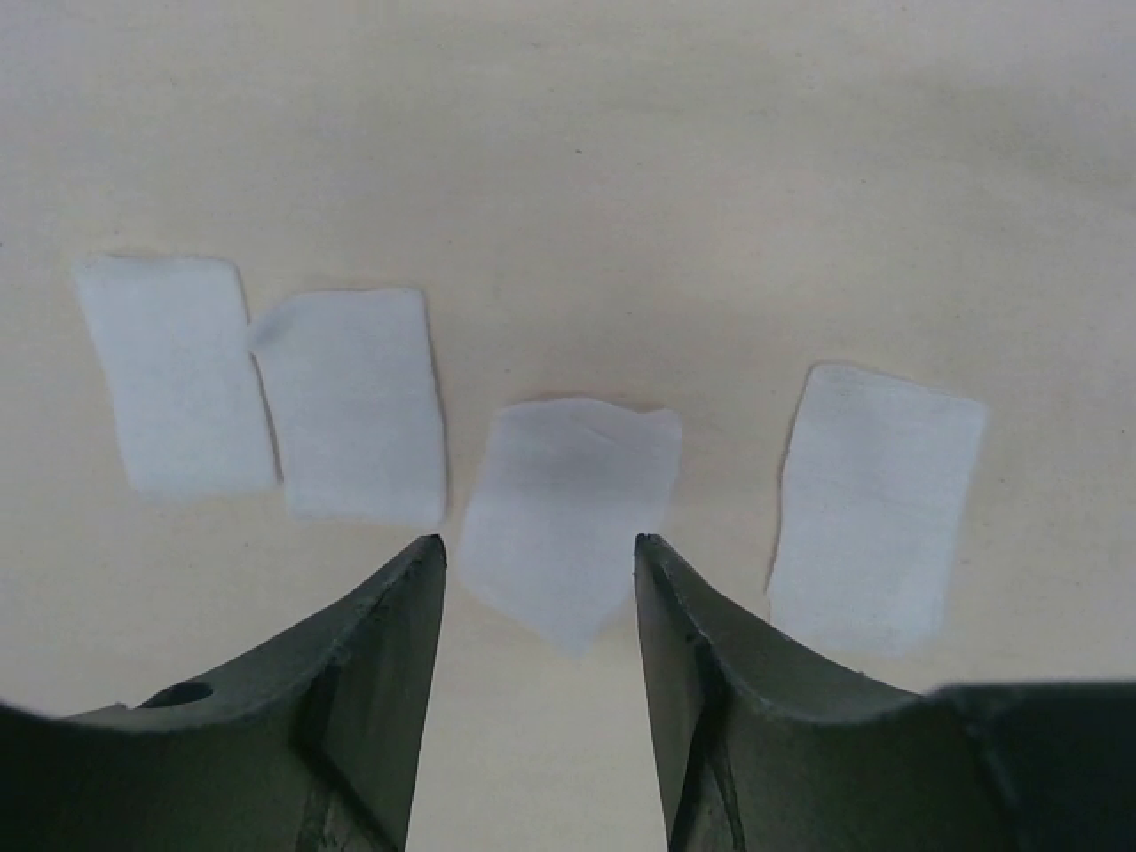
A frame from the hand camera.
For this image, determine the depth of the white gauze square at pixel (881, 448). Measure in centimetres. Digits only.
17.5
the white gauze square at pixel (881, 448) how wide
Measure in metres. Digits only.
0.046
